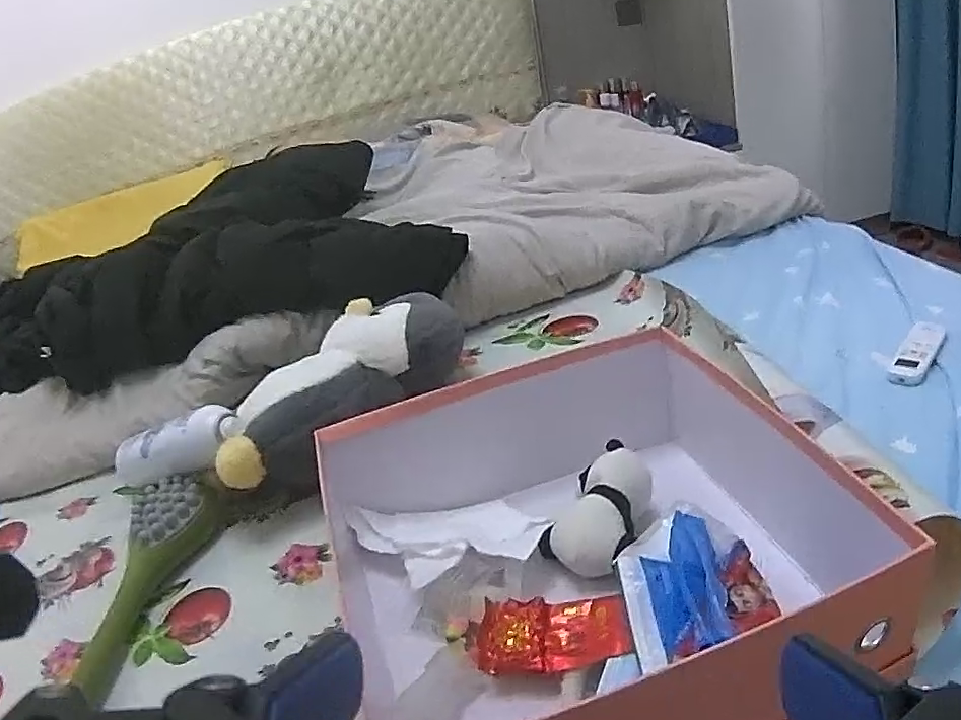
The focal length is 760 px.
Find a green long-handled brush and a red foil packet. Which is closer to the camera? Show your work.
Green long-handled brush: pixel (150, 578), depth: about 61.1 cm
Red foil packet: pixel (551, 634), depth: about 49.6 cm
Compare the depths: 49.6 < 61.1
Closer to the camera: red foil packet
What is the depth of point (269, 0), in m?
1.743
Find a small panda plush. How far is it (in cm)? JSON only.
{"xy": [607, 517], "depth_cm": 55.3}
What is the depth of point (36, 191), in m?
1.611
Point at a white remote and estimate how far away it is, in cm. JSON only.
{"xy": [916, 352], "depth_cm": 76.0}
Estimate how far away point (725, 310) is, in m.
0.916
